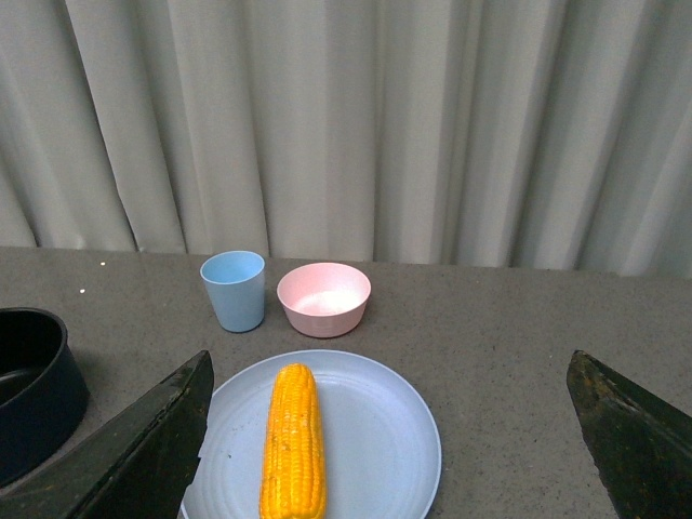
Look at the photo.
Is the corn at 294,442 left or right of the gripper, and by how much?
0.05 meters left, approximately.
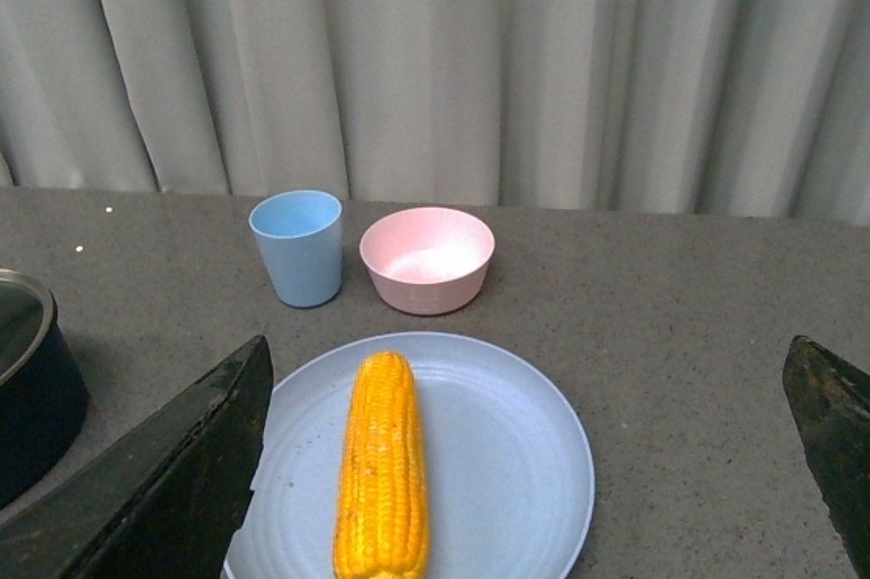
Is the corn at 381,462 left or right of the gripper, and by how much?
0.06 meters left, approximately.
